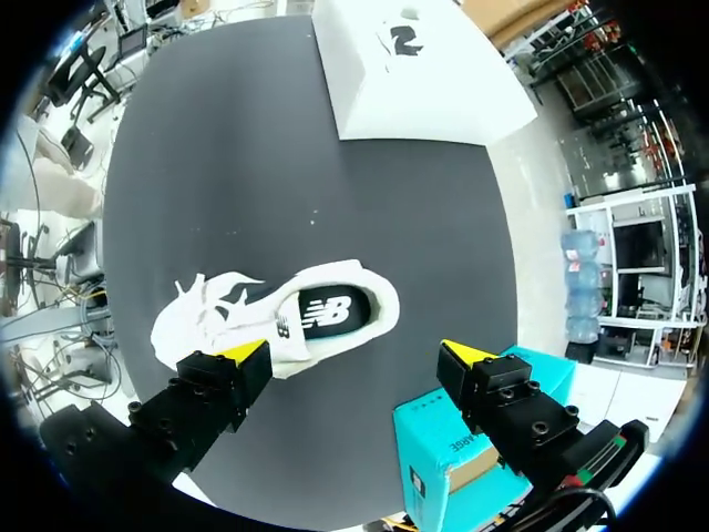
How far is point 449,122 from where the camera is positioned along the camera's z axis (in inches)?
11.05

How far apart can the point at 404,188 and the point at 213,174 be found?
0.270 m

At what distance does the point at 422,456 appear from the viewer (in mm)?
214

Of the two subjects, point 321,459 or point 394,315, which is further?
point 321,459

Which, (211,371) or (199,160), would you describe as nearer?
(211,371)

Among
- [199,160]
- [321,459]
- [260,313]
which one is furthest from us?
[321,459]

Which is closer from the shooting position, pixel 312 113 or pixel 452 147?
pixel 312 113

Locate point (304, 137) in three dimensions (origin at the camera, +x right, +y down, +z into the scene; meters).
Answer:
(-0.073, -0.172, 0.289)

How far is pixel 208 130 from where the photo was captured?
25.3cm

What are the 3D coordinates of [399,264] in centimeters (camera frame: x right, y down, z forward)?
(5.8, 0.4, 31.7)

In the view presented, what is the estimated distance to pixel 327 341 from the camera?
209 mm

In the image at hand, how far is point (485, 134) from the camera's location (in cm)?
32.4

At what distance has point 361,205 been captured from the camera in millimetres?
307

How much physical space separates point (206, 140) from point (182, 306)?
229 millimetres

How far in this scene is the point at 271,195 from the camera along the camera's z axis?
0.906ft

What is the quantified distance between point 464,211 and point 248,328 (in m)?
0.351

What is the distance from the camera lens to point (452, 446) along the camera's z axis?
0.192 meters

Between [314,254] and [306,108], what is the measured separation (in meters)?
0.222

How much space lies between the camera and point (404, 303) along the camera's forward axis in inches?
12.48

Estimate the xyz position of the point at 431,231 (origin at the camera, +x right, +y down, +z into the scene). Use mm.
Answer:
(110, -45, 333)

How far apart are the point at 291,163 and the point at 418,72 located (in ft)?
0.637

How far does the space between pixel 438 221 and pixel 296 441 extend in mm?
399

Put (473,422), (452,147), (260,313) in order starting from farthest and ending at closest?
(452,147) → (260,313) → (473,422)
